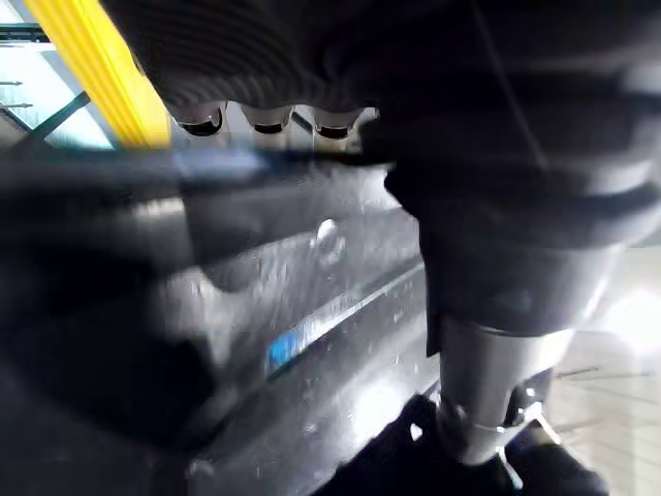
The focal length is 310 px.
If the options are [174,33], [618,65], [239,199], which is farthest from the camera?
[239,199]

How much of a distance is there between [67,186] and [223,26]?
5.3cm

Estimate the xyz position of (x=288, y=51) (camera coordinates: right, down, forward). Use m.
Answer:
(-0.011, -0.044, 0.067)

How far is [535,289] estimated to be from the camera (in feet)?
0.203

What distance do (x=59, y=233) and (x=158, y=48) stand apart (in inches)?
2.09

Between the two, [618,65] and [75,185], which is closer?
[618,65]

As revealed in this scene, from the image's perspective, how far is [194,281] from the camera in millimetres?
133

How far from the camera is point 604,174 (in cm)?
5.2

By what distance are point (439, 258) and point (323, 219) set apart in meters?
0.073

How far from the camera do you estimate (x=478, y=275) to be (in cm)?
6.8

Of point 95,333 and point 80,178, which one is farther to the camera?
point 95,333

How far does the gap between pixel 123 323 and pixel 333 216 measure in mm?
94

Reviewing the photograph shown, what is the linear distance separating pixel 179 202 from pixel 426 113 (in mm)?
76

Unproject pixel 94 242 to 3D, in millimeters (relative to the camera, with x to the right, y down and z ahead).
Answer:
(-70, -4, 90)

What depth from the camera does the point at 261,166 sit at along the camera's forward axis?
0.357ft

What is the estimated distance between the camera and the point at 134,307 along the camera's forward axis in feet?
0.395

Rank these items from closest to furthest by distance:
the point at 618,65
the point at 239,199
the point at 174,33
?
the point at 618,65
the point at 174,33
the point at 239,199

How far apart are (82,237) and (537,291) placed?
0.113m

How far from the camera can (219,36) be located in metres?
0.067

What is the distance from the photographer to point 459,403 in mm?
101

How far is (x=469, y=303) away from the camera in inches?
2.93

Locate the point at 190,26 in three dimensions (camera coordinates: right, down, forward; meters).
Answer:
(-0.031, -0.048, 0.065)
